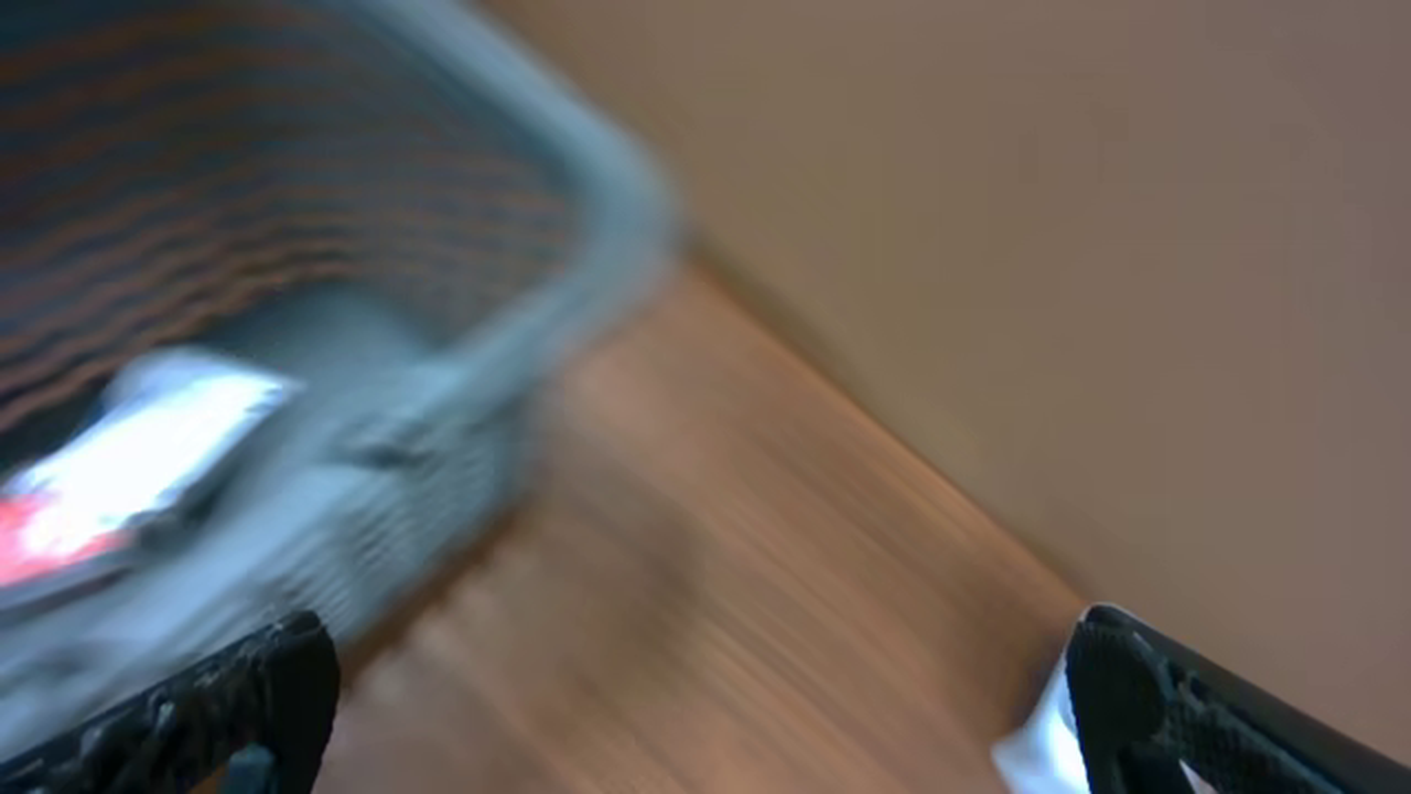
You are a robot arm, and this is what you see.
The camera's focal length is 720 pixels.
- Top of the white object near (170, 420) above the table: 4 cm
